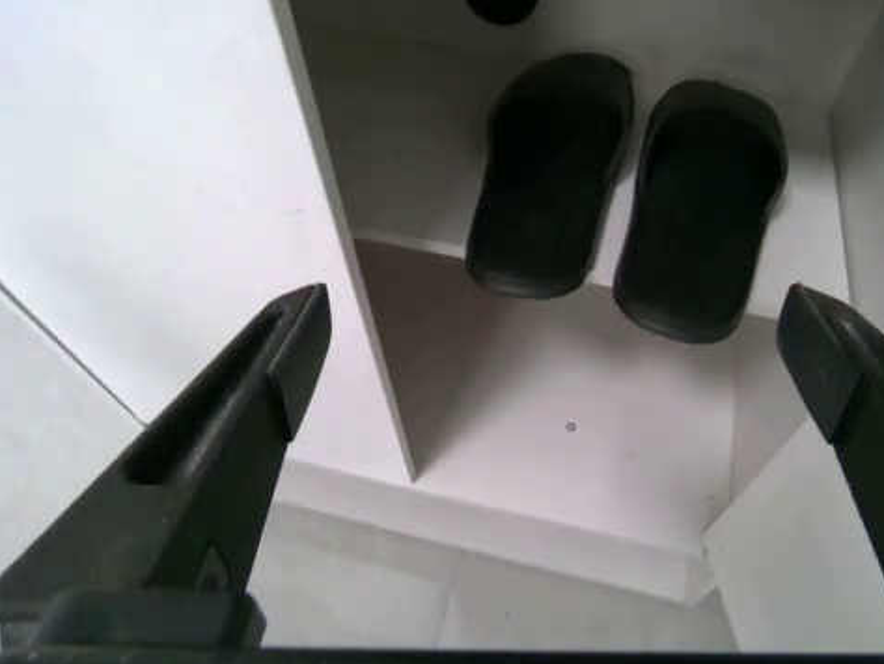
Would the black slipper at (564, 109) go between two walls 0.1 meters apart?
Answer:
yes
camera to the black slipper at (564, 109) distance pls
Answer:
0.42 meters
